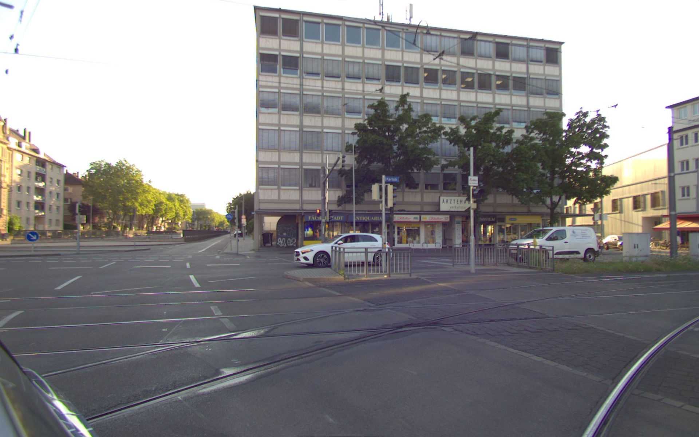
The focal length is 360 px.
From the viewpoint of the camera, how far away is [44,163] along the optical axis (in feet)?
247

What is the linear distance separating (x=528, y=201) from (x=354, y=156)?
1414 cm

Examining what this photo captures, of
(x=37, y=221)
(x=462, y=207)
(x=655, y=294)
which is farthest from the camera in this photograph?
(x=37, y=221)

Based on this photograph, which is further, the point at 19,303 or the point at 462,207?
the point at 462,207

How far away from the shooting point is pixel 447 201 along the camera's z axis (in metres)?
30.9

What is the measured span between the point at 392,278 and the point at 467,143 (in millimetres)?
18646

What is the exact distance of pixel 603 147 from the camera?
27.0 meters

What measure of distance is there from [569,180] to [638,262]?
673 inches

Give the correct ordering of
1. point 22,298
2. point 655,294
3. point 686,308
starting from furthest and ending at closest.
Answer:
1. point 655,294
2. point 22,298
3. point 686,308

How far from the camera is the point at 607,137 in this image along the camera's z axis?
91.4 ft

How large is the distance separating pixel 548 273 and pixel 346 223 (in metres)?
19.2

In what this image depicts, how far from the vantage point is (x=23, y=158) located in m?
66.8

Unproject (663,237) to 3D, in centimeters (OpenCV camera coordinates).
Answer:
(4155, 257, 4724)

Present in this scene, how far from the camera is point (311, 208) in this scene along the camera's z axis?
30.4 metres

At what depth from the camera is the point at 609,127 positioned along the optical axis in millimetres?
28153

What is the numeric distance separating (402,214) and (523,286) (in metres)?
19.7

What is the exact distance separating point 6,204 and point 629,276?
80408 mm

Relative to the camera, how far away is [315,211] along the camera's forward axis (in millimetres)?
30543

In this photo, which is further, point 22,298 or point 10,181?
point 10,181

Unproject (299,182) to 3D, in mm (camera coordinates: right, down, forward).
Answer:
(-3680, -2849, 30269)

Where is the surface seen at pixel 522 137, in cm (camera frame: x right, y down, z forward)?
(1699, -736, 3447)

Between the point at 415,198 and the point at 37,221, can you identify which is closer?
the point at 415,198

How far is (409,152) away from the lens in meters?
25.1
